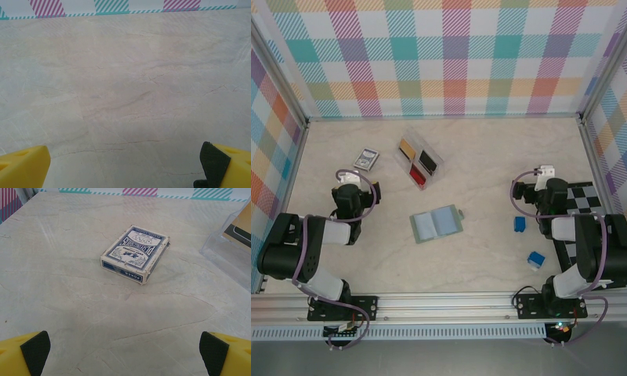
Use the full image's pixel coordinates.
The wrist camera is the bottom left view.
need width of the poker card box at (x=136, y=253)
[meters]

0.067m

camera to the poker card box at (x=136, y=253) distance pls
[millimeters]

205mm

